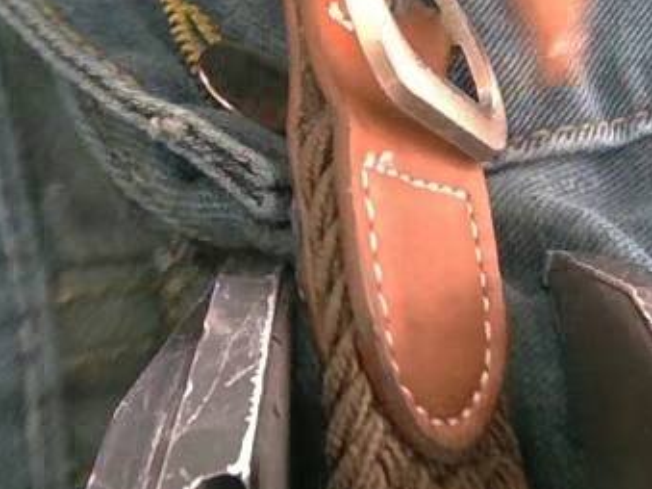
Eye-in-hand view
How far is the surface at (43, 307) located from the small silver rectangular buckle at (393, 27)? Answer in a sentence.
A straight line from the surface at (43, 307) to the small silver rectangular buckle at (393, 27) would be 54 millimeters long.

Distance from camera to the small silver rectangular buckle at (393, 27): does it exceed 150 millimeters? Return a boolean.
False

The surface at (43, 307) — depth? Answer in a sentence.
The surface at (43, 307) lies at roughly 95 millimeters from the camera.

Looking at this photo, what's the depth of the surface at (310, 43)? Answer in a sentence.
Measured from the camera, the surface at (310, 43) is 80 millimeters away.

Report the depth value at the surface at (381, 307). Answer in a sentence.
In this image, the depth of the surface at (381, 307) is roughly 81 millimeters.

How far is the surface at (18, 183) from where the picture was taken? Answer in a sentence.
The camera sees the surface at (18, 183) at a depth of 100 millimeters.

distance from camera to the surface at (376, 25)? Answer in a sentence.
In this image, the depth of the surface at (376, 25) is roughly 78 millimeters.

Now find how far the surface at (376, 25) is from the surface at (310, 43). Answer in a sentence.
The distance of the surface at (310, 43) from the surface at (376, 25) is about 7 millimeters.

